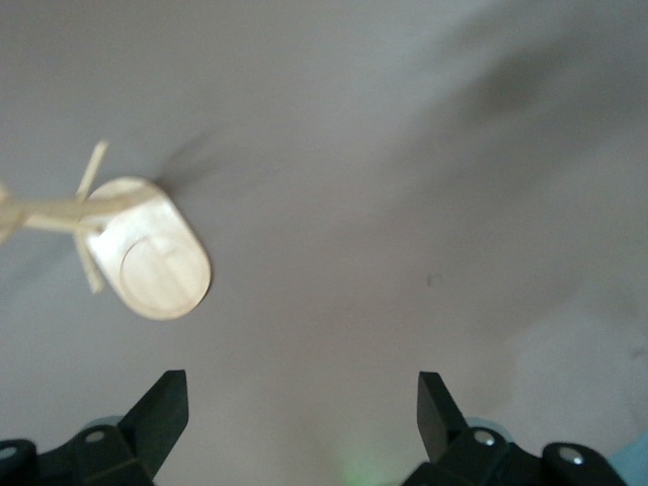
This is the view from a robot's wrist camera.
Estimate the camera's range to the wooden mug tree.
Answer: 57.0 centimetres.
